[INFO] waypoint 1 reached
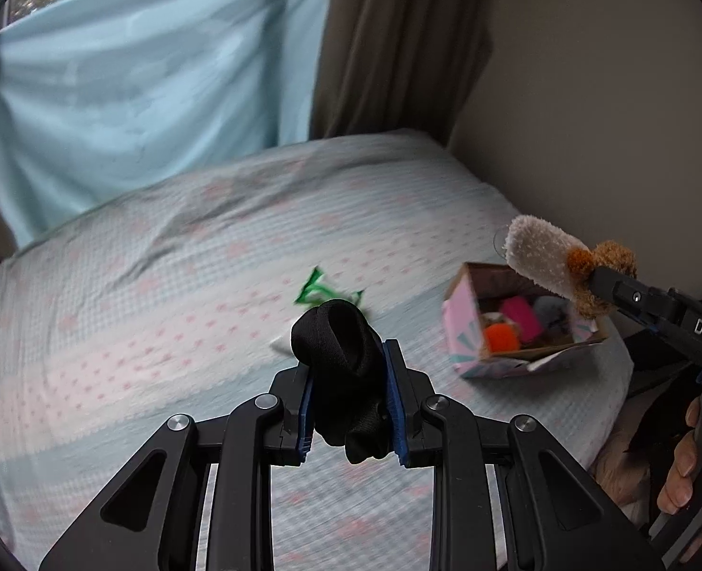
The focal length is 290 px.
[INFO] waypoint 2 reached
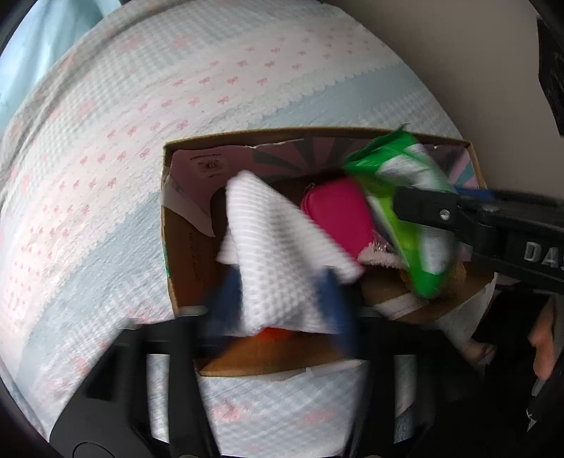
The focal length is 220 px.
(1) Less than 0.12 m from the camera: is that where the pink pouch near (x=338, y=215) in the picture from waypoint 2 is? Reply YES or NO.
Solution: NO
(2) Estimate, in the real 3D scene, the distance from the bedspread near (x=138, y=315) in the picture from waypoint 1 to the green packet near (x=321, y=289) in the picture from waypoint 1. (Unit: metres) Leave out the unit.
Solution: 0.328
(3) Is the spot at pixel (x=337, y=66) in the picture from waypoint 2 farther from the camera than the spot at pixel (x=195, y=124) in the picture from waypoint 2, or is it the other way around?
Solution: spot at pixel (x=337, y=66) in the picture from waypoint 2
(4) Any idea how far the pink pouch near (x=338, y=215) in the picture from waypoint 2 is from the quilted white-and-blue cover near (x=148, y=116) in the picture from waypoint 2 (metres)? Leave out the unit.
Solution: 0.240
